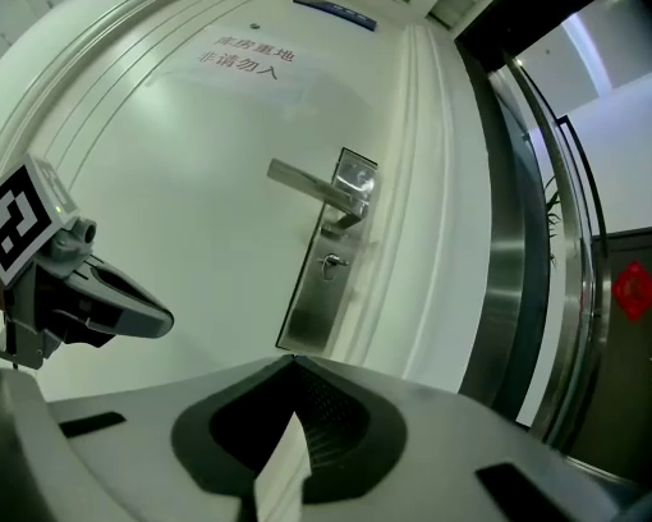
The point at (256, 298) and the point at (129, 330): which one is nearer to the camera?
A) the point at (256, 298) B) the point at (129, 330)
B) the point at (129, 330)
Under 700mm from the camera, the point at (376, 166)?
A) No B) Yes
B) Yes
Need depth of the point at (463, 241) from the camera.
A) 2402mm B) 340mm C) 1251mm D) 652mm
B) 340mm
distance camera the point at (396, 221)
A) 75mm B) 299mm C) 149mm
B) 299mm
